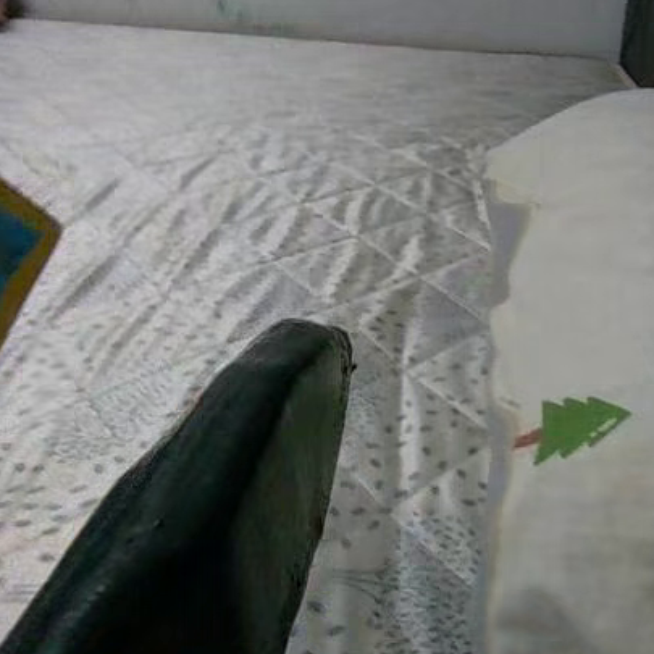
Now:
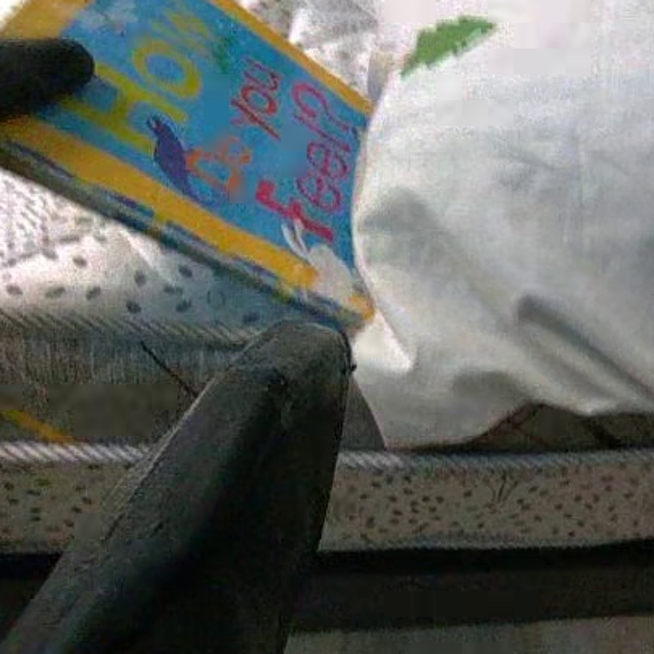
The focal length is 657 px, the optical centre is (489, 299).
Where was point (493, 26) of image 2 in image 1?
[627, 415]
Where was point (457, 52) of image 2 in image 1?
[592, 443]
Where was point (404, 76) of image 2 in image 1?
[537, 461]
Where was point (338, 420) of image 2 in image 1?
on the gripper
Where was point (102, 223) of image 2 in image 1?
hidden
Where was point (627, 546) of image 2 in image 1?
out of view
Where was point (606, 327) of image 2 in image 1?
out of view
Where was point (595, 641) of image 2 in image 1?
out of view
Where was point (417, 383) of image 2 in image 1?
out of view
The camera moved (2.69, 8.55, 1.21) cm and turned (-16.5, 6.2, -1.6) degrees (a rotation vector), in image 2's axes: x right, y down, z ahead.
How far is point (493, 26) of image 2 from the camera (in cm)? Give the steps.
Match in image 1: (627, 415)
Lens distortion: small
Corrected for the turn = (627, 415) rotated by (16.5, -6.2, 1.6) degrees = (552, 227)
Shift in y = 227 - 26 = 201 px
Pixels from centre = 227 - 299 = -72 px
Depth = (focal length * move down - pixels from centre * move ahead) / shift = (657 * 8.55 - (-72) * 1.21) / 201 = (5617.35 - (-87.12)) / 201 = 5704.47 / 201 = 28.4 cm
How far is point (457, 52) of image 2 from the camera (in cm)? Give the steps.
Match in image 1: (592, 443)
Lens distortion: small
Corrected for the turn = (592, 443) rotated by (16.5, -6.2, 1.6) degrees = (517, 253)
Shift in y = 253 - 52 = 201 px
Pixels from centre = 253 - 299 = -46 px
Depth = (focal length * move down - pixels from centre * move ahead) / shift = (657 * 8.55 - (-46) * 1.21) / 201 = (5617.35 - (-55.66)) / 201 = 5673.01 / 201 = 28.2 cm
